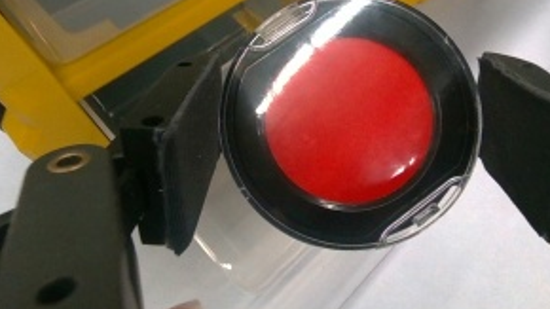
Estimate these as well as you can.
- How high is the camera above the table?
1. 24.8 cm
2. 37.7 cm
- 1
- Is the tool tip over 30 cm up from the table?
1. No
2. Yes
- 1
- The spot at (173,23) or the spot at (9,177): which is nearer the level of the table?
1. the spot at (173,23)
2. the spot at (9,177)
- 2
